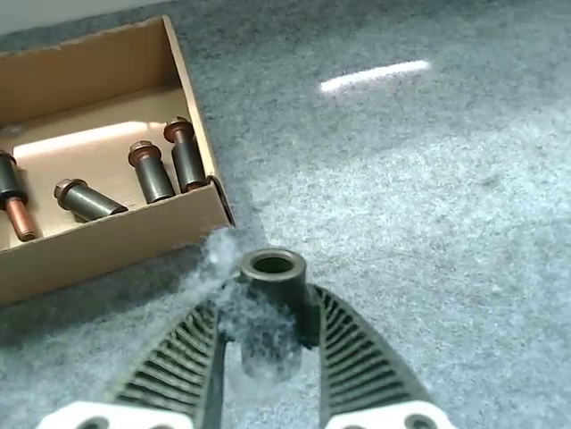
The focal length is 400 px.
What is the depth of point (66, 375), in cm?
20.3
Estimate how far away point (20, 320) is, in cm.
22.0
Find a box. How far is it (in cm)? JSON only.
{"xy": [87, 96], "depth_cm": 30.0}
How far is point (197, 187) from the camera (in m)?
0.245
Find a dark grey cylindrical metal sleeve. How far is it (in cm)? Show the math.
Pixel: (155, 183)
Edges: (139, 183), (166, 173)
Size in the image = sqrt((166 - 139)^2 + (183 - 173)^2) = 29 px
Real size: about 1.7 cm
Depth = focal length * real size / size in the image = 400 * 1.7 / 29 = 23.4 cm
